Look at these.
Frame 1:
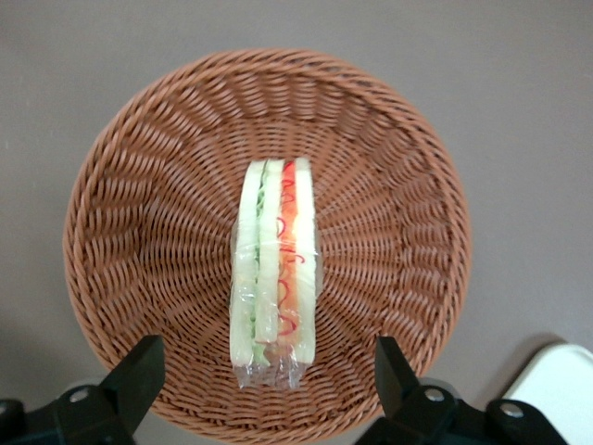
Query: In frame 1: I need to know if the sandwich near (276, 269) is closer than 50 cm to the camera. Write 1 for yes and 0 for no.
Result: 1
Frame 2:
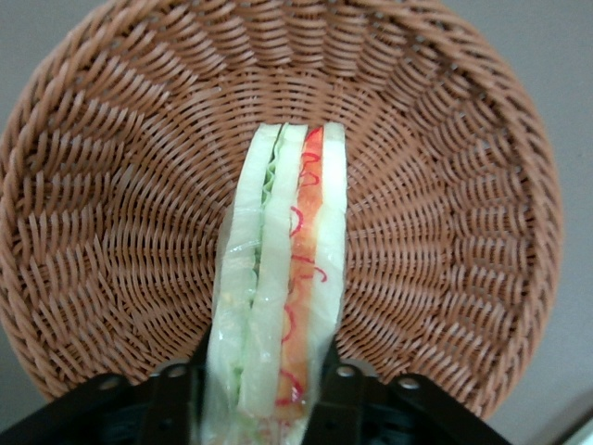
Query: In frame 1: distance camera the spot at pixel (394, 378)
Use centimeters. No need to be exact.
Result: It's roughly 12 cm from the lens.
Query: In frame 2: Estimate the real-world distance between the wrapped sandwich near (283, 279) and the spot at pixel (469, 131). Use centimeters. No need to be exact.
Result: About 13 cm, straight-line.
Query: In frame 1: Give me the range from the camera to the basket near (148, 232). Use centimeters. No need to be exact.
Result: Somewhere near 29 cm.
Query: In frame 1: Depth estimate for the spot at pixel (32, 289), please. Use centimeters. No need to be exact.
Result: The depth is 30 cm.
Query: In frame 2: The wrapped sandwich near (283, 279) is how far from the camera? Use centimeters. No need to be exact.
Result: Close to 15 cm.
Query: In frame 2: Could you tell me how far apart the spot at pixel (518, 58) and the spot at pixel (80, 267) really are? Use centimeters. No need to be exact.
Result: I'd say 30 cm.
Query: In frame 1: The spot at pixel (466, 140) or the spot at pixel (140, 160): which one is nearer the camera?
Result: The spot at pixel (140, 160), by the look of it.
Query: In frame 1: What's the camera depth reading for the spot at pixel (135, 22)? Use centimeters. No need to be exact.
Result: Approximately 28 cm.
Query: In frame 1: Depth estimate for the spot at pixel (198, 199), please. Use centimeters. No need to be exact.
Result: Close to 30 cm.
